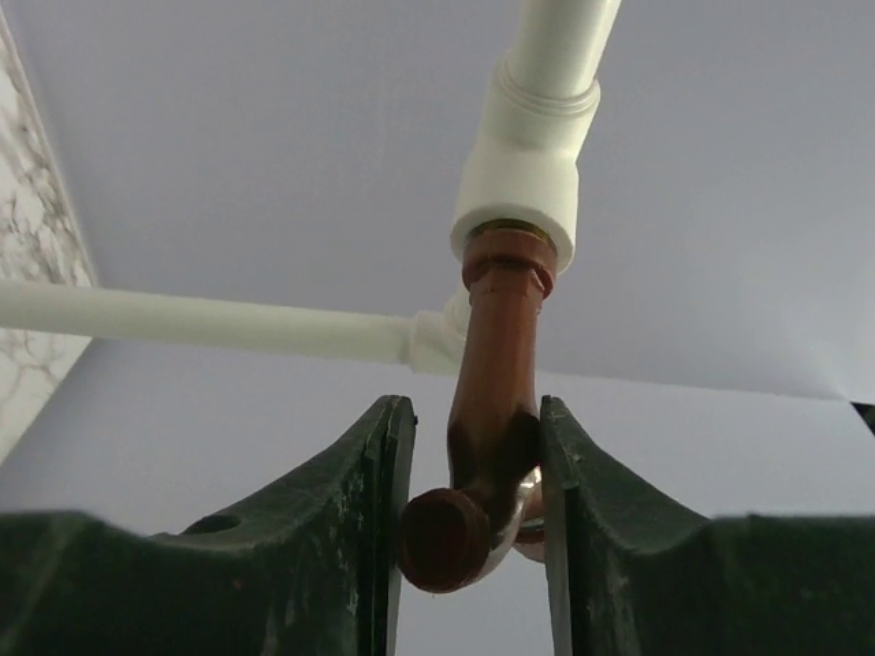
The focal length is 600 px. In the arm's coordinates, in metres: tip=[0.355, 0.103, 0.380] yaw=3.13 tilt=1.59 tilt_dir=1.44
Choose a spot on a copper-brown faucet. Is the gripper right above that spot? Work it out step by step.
Copper-brown faucet: at (461, 520)
Where the gripper would land: left of the image
Error right in the image: about 0.021 m
Error up in the image: about 0.035 m
Image right, in the arm's axes = (cos(yaw), sin(yaw)) = (cos(3.13), sin(3.13)) = (-1.000, 0.012)
Image up, in the arm's axes = (-sin(yaw), cos(yaw)) = (-0.012, -1.000)
Move = error right * image right + error up * image up = 0.021 * (-1.000, 0.012) + 0.035 * (-0.012, -1.000) = (-0.021, -0.035) m
Target = tip + move = (0.355, 0.103) + (-0.021, -0.035) = (0.334, 0.068) m
Length of the move = sqrt((-0.021)^2 + (-0.035)^2) = 0.041 m
Lined up (within 0.02 m)? 0.041 >= 0.02, so no
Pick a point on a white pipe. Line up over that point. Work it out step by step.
White pipe: at (562, 28)
Where the gripper would land: left of the image
Error right in the image: about 0.048 m
Error up in the image: about -0.091 m
Image right, in the arm's axes = (cos(yaw), sin(yaw)) = (cos(3.13), sin(3.13)) = (-1.000, 0.012)
Image up, in the arm's axes = (-sin(yaw), cos(yaw)) = (-0.012, -1.000)
Move = error right * image right + error up * image up = 0.048 * (-1.000, 0.012) + (-0.091) * (-0.012, -1.000) = (-0.047, 0.092) m
Target = tip + move = (0.355, 0.103) + (-0.047, 0.092) = (0.308, 0.195) m
Length of the move = sqrt((-0.047)^2 + 0.092^2) = 0.103 m
Lined up before moving (within 0.02 m)? 0.103 >= 0.02, so no
